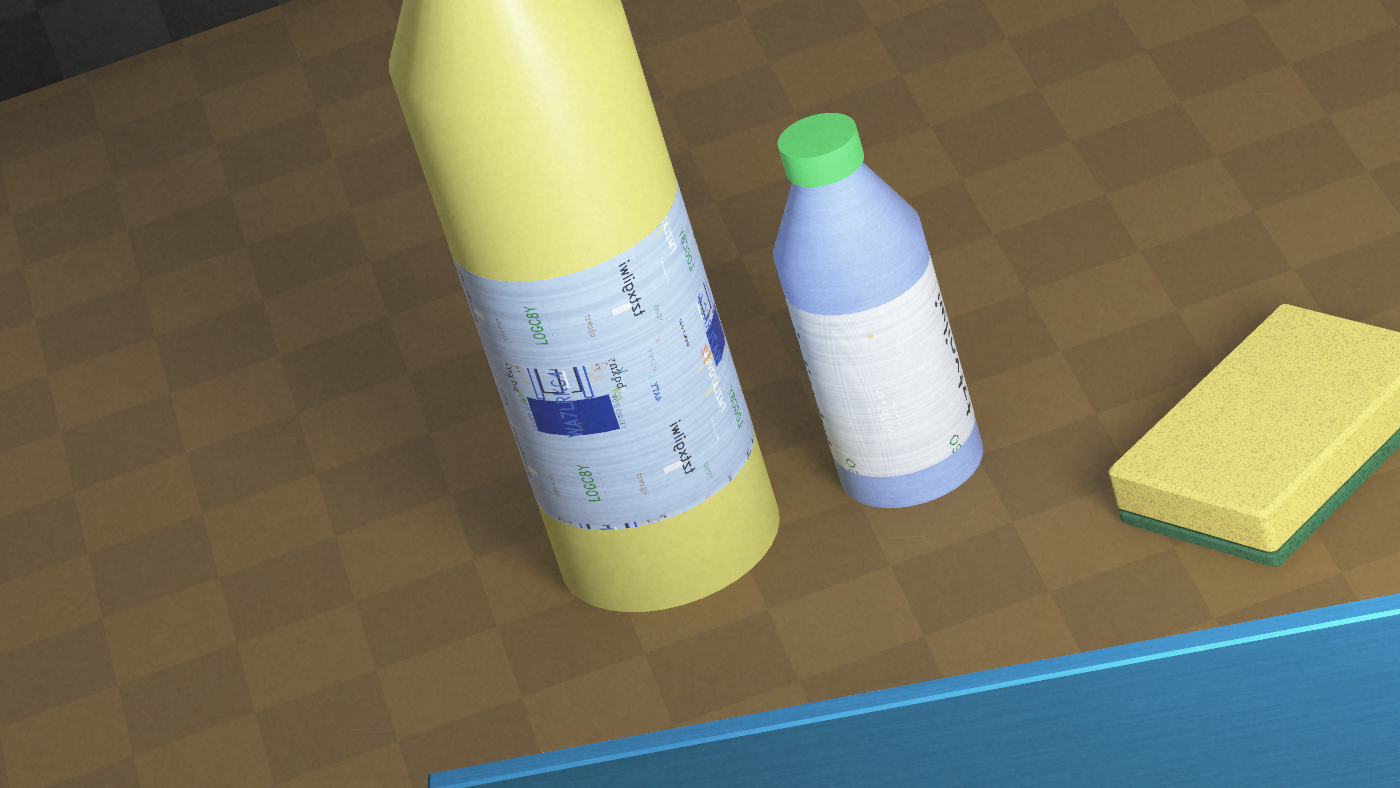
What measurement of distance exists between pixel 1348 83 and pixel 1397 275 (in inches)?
5.87

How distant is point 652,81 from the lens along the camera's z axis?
7.247 ft

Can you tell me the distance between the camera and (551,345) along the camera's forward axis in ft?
5.945

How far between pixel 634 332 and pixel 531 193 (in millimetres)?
73

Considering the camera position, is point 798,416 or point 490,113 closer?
point 490,113

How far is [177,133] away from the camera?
228.3 centimetres

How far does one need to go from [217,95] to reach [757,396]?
43.1cm

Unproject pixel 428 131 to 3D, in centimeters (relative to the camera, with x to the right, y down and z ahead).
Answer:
(-9.8, -9.4, 177.5)

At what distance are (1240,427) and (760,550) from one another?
0.629 feet

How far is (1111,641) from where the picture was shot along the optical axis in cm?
179.1

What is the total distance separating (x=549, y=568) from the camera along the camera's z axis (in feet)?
6.298

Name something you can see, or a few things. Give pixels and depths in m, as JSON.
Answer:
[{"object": "bottle", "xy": [871, 323], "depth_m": 1.845}]

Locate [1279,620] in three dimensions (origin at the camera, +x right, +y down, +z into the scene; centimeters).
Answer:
(16.5, 6.5, 140.7)

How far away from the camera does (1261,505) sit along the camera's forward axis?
1791mm

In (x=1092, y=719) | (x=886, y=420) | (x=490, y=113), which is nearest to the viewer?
(x=1092, y=719)

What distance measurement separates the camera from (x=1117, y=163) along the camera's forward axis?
205.3cm

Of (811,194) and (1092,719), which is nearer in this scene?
(1092,719)

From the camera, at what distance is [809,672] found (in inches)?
71.74
